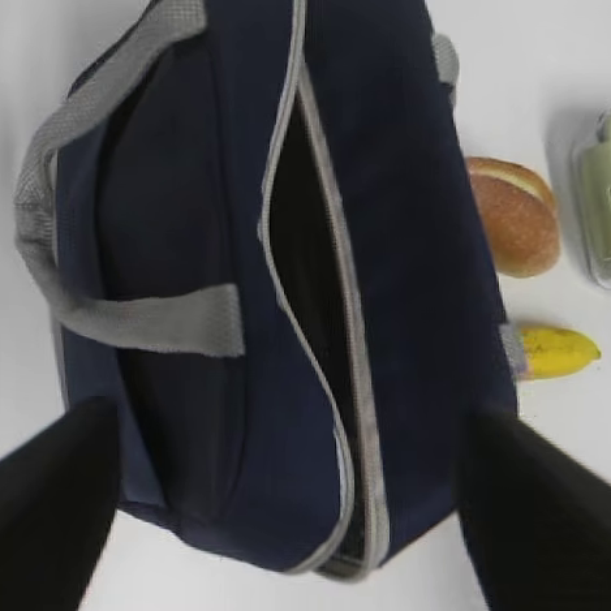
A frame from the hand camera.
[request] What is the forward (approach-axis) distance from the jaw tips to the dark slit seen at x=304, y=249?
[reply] 6.1 centimetres
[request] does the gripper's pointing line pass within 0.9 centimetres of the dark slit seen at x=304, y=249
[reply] no
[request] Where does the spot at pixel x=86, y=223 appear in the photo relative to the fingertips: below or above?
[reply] above
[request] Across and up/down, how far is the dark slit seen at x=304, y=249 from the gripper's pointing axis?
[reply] right: 0.3 centimetres / up: 2.3 centimetres
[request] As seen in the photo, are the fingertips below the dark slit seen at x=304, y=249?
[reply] yes
